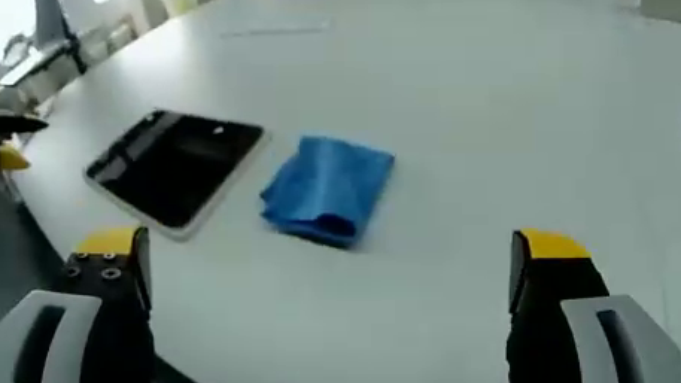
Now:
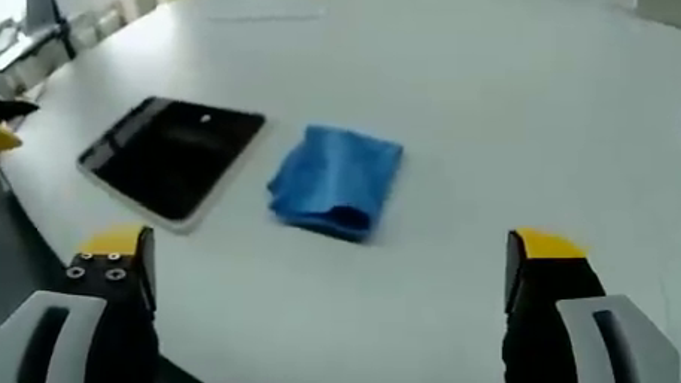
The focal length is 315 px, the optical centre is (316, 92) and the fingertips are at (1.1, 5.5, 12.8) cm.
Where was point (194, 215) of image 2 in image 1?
[193, 223]
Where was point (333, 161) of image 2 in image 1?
[323, 171]
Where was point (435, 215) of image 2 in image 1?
[424, 222]
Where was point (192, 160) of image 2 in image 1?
[197, 170]
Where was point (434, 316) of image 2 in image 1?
[419, 322]
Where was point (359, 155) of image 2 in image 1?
[349, 165]
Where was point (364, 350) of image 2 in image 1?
[348, 354]
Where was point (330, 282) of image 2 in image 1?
[317, 287]
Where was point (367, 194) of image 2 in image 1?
[354, 202]
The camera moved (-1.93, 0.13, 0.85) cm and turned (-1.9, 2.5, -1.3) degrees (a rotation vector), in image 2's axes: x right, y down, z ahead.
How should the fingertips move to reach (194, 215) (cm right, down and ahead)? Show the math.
In image 1: (193, 223)
Lens distortion: too large to triangulate
Depth by eye ≈ 23.5 cm
Right of the camera ≈ -10.2 cm
Down from the camera ≈ 10.3 cm
From the fingertips = (right, down, depth) − fingertips = (-10.2, 10.3, 23.5) − (1.1, 5.5, 12.8) = (-11.3, 4.8, 10.7) cm
Would closing now pinch that exact spot? no
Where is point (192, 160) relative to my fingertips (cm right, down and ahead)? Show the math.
In image 1: (197, 170)
Lens distortion: too large to triangulate
Depth by eye ≈ 29.6 cm
Right of the camera ≈ -12.5 cm
Down from the camera ≈ 6.8 cm
From the fingertips = (right, down, depth) − fingertips = (-12.5, 6.8, 29.6) − (1.1, 5.5, 12.8) = (-13.6, 1.3, 16.8) cm
Would closing now pinch that exact spot? no
